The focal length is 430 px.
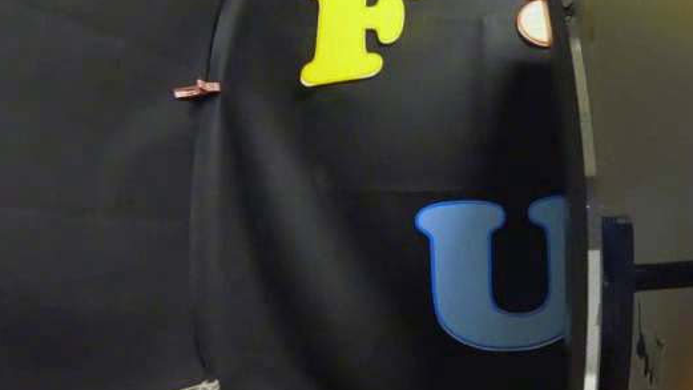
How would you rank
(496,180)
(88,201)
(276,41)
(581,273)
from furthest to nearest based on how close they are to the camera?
(276,41)
(496,180)
(88,201)
(581,273)

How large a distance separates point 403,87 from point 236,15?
52.1 cm

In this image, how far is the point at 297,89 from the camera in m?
0.91

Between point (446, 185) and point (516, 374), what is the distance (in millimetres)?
445

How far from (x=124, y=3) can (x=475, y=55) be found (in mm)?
757

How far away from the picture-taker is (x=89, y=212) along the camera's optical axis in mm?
651

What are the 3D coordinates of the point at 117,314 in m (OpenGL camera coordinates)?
(-0.422, -0.226, -0.657)

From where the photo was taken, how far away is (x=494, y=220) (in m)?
0.75

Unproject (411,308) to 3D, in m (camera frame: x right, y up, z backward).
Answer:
(0.120, -0.247, -0.785)

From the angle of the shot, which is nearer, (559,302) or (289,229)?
(559,302)

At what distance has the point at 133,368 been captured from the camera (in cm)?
64.8

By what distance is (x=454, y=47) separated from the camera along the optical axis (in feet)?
2.64

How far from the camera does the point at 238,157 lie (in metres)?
0.91

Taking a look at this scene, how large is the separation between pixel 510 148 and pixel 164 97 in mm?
723

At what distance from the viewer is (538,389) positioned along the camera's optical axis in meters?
0.69

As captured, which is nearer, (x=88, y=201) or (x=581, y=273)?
(x=581, y=273)

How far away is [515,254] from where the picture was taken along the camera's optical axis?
734 millimetres

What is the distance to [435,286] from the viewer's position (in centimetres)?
77.9

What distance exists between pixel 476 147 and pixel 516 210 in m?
0.16

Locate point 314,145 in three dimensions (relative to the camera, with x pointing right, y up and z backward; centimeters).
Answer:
(-6.9, 11.6, -88.1)

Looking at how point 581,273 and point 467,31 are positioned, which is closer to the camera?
point 581,273

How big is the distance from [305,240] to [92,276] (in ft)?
1.41

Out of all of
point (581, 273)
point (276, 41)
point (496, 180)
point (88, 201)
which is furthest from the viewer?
point (276, 41)
